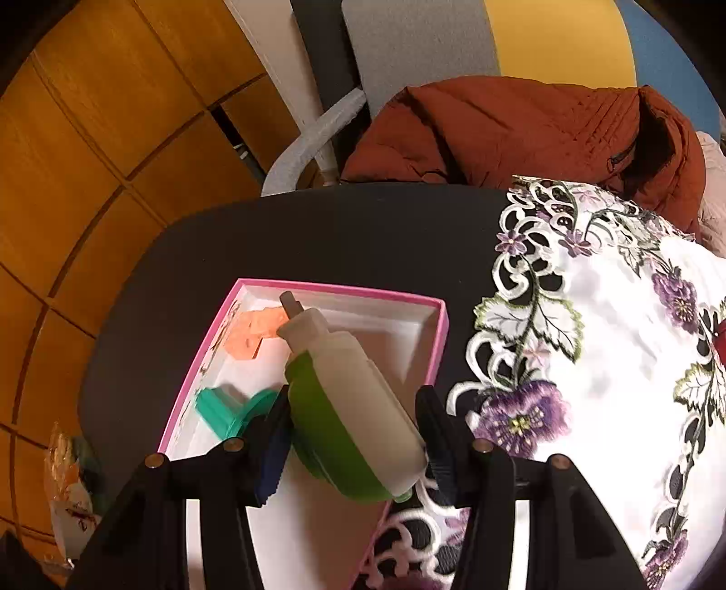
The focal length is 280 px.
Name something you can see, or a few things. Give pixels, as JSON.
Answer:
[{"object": "embroidered cloth", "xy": [613, 345]}]

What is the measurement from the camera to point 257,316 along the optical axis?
0.218m

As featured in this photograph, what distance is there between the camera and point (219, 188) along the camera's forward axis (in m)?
0.803

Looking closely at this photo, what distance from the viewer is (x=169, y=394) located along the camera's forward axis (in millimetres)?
252

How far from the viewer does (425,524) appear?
0.122 m

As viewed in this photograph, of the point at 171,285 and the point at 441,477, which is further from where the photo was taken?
the point at 171,285

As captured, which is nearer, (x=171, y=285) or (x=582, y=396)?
(x=582, y=396)

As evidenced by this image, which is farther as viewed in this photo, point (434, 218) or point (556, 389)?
point (434, 218)

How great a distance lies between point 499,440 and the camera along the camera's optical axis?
0.426 feet

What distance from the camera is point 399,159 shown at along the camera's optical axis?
0.477 m

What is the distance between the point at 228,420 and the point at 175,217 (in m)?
0.798

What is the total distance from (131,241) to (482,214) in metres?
0.831

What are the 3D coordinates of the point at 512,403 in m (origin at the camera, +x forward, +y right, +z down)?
(0.137, 0.089, 0.050)

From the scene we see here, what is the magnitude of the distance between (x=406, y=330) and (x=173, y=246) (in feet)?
1.644

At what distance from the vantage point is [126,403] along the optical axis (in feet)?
0.915

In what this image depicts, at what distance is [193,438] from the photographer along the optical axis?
0.207 metres

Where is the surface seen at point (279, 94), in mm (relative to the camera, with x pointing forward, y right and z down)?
(895, -338, -970)

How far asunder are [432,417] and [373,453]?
0.99 inches
